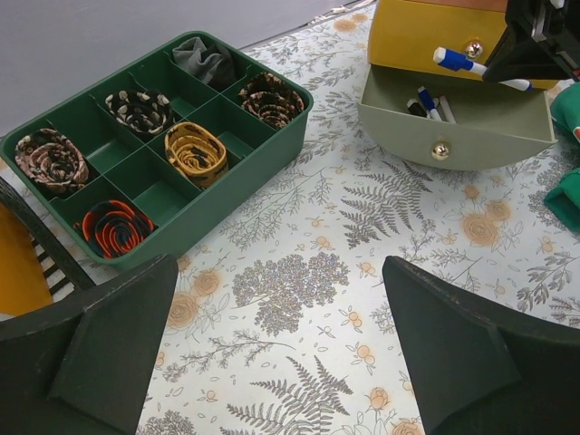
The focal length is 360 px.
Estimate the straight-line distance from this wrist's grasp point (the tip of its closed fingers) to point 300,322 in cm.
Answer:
24.4

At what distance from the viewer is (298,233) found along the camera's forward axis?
430mm

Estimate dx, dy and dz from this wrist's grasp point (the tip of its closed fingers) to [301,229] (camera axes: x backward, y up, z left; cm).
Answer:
(-28.3, 0.7, -2.4)

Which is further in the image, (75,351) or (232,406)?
(232,406)

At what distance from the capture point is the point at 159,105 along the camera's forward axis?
445mm

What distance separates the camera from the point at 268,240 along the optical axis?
425 millimetres

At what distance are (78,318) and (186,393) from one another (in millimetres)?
300

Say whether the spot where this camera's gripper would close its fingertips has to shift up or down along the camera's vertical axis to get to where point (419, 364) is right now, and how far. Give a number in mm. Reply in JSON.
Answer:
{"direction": "down", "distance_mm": 28}

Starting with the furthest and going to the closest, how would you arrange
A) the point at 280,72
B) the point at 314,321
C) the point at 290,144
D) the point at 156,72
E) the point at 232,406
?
the point at 280,72 > the point at 156,72 > the point at 290,144 > the point at 314,321 > the point at 232,406

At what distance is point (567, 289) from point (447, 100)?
11.28 inches

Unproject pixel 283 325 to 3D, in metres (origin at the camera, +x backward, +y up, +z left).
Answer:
(-0.374, -0.110, 0.000)

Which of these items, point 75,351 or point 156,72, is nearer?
point 75,351

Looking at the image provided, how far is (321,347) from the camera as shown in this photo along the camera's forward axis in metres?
0.362

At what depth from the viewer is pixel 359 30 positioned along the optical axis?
0.646 meters

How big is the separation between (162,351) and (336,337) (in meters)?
0.179

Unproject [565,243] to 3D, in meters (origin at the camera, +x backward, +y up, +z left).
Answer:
(-0.421, -0.027, -0.338)

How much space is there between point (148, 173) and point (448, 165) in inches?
14.79

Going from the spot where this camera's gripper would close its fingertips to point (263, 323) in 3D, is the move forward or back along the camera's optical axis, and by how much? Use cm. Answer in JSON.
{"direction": "forward", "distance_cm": 22.5}

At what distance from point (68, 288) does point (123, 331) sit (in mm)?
352

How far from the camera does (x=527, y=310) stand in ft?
1.245

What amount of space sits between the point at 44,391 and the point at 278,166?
0.405 m

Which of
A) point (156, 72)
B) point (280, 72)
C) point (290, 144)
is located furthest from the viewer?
point (280, 72)

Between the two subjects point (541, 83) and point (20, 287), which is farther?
point (541, 83)

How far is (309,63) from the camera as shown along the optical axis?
596 millimetres

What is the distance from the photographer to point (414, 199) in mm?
454

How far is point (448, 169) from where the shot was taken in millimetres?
449

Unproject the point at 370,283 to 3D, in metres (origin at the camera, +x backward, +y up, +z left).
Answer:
(-0.397, -0.070, -0.097)
